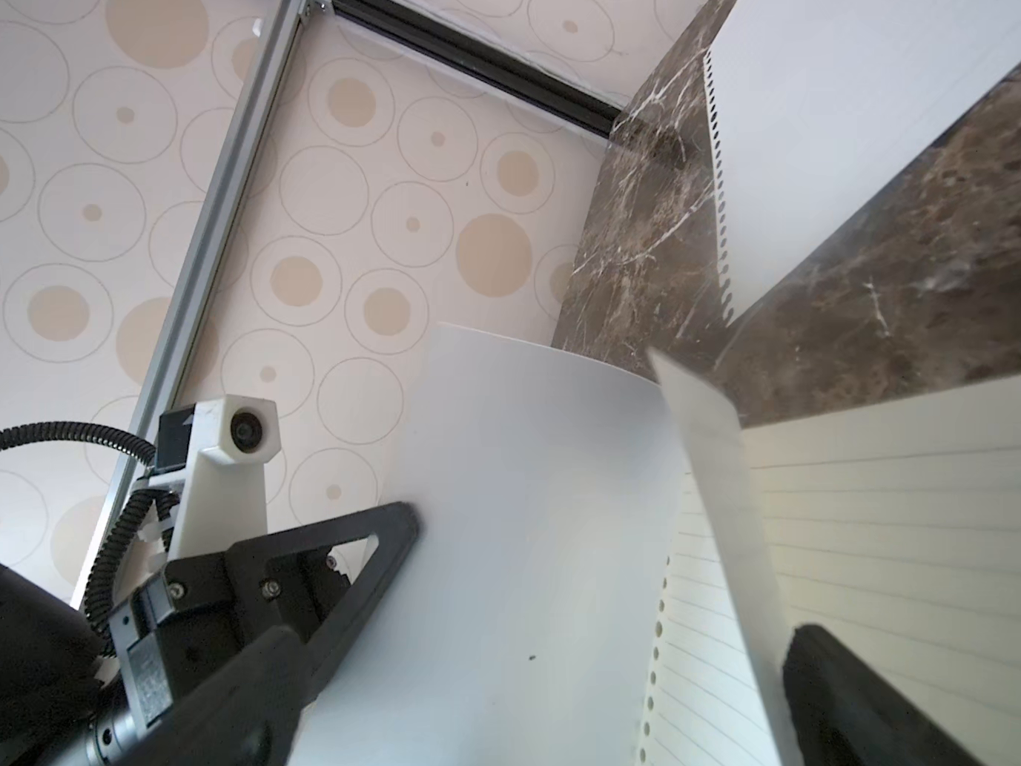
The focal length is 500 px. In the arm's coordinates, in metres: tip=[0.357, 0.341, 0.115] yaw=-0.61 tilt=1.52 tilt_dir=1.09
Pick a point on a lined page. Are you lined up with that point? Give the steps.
Lined page: at (986, 535)
Going straight down, the gripper lands at: (955, 742)
Offset right in the picture ≈ 0.034 m
Offset up in the picture ≈ 0.030 m
Picture right, in the arm's axes = (cos(yaw), sin(yaw)) = (cos(-0.61), sin(-0.61)) = (0.820, -0.573)
Picture up, in the arm's axes = (-sin(yaw), cos(yaw)) = (0.573, 0.820)
Move = offset right × picture right + offset up × picture up = 0.034 × (0.820, -0.573) + 0.030 × (0.573, 0.820) = (0.045, 0.005) m
Target = tip + move = (0.357, 0.341) + (0.045, 0.005) = (0.402, 0.346) m
Distance to move = √(0.045² + 0.005²) = 0.045 m
Lined up (within 0.02 m)? 0.045 ≥ 0.02, so no
